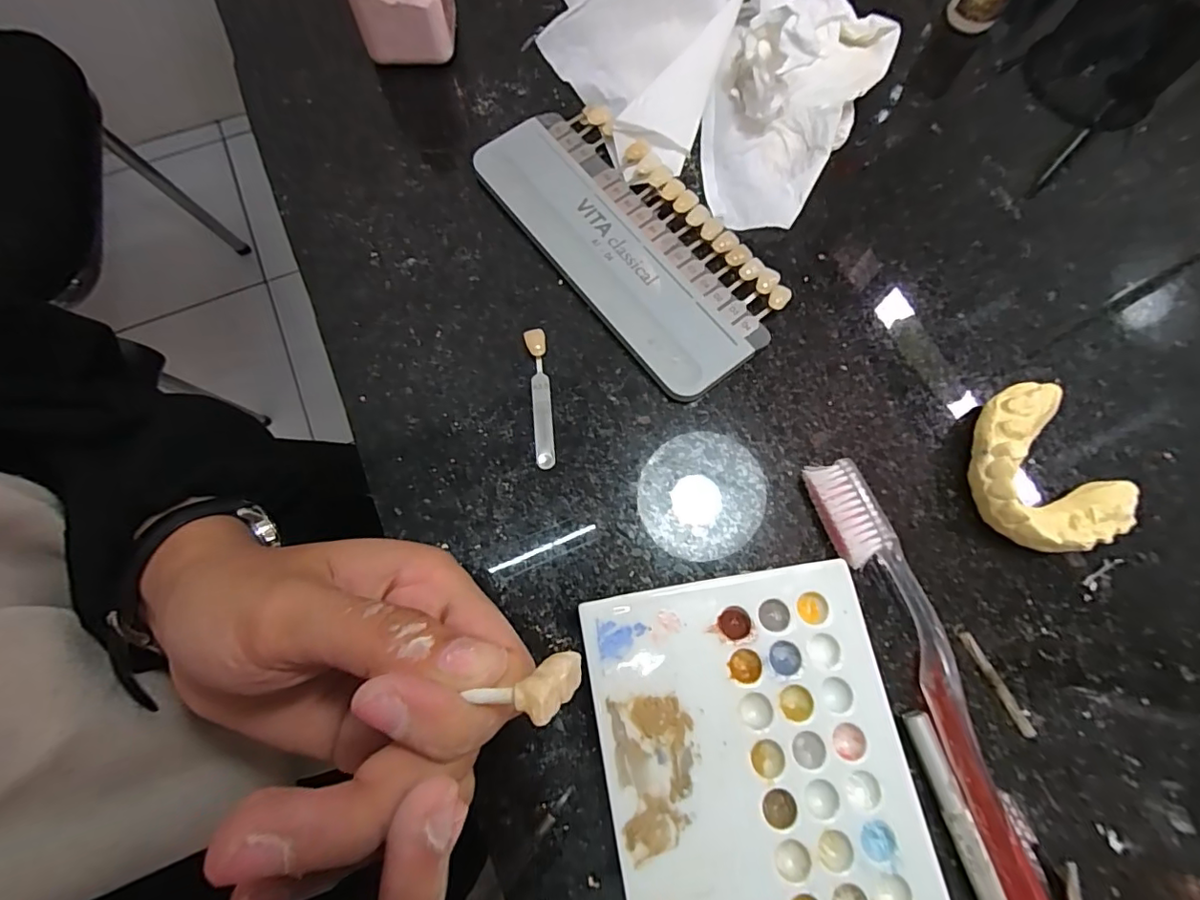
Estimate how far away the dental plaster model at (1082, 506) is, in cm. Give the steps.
Endpoints: (968, 484), (1137, 486)
Actual span ≈ 6.2 cm
Span in pixels = sqrt((1137 - 968)^2 + (486 - 484)^2) = 169 px
Focal length ≈ 540 px
Distance = focal length * actual span / span in pixels = 540 * 6.2 / 169 = 19.8 cm
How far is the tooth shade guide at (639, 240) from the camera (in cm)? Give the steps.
Endpoints: (529, 118), (747, 360)
Actual span ≈ 14.0 cm
Span in pixels = sqrt((747 - 529)^2 + (360 - 118)^2) = 326 px
Distance = focal length * actual span / span in pixels = 540 * 14.0 / 326 = 23.2 cm
